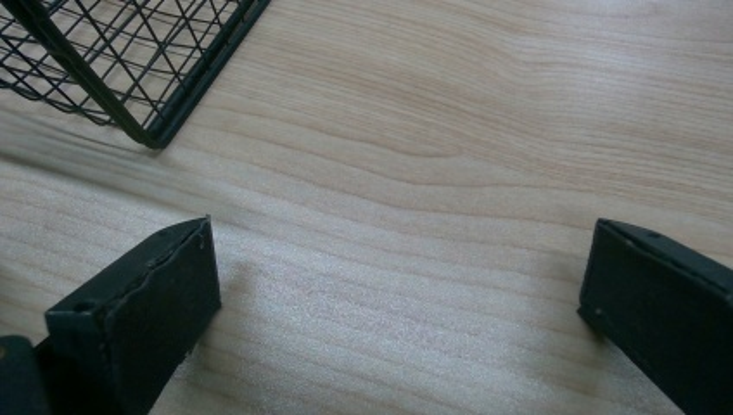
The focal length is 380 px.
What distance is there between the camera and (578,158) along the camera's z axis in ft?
0.377

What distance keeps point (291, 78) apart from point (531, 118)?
0.268ft

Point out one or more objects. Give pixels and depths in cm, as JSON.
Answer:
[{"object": "basket", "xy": [147, 130], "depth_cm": 11.4}]

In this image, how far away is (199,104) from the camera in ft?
0.412

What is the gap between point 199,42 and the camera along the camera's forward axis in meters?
0.137

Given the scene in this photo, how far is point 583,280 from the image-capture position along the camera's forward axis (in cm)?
8.9

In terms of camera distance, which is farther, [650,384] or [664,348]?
[650,384]

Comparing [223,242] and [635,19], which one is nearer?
[223,242]

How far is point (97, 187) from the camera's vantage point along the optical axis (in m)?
0.111

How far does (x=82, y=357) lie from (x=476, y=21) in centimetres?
15.3

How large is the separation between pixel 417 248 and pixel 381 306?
19mm

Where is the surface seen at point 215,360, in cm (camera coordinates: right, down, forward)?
(-3.6, 3.7, 9.0)

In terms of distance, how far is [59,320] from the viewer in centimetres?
5.0

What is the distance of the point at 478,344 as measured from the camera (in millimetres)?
91

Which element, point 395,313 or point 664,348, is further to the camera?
point 395,313

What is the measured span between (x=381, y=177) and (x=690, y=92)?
11.1 cm

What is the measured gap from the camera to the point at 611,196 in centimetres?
10.9

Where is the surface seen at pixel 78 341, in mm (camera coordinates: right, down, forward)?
(-39, 18, 51)
